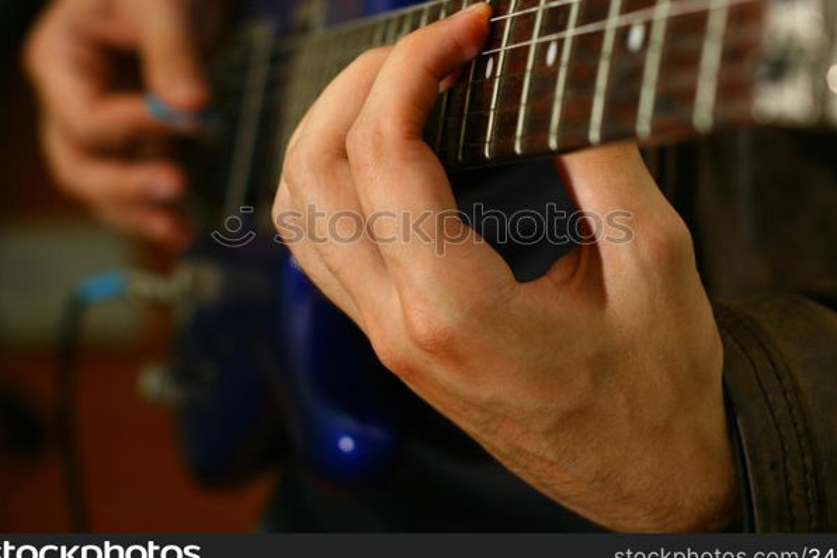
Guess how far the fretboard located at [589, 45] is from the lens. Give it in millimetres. Roughly 386 mm.
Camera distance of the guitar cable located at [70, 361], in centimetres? Roughly 86 cm.
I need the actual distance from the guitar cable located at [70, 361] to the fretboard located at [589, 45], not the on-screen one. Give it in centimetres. Roughly 54 cm.
